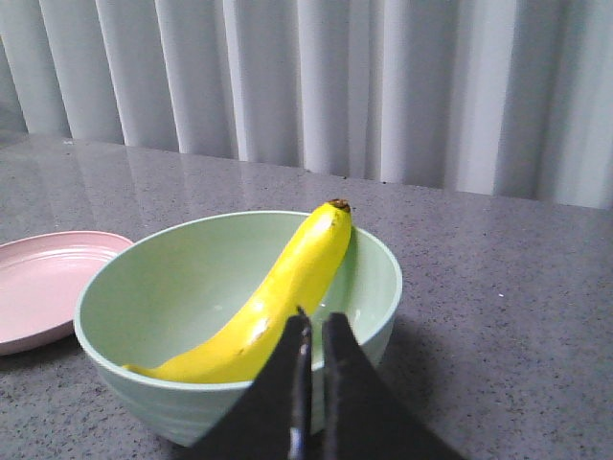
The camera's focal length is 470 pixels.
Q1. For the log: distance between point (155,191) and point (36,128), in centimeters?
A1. 55.2 centimeters.

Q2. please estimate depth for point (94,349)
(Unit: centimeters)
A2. 24.1 centimeters.

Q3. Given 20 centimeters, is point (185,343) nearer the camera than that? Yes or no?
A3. No.

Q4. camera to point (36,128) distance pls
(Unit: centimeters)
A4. 107.5 centimeters.

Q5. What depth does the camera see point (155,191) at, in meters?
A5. 0.716 meters.

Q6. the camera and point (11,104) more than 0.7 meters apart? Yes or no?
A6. Yes.

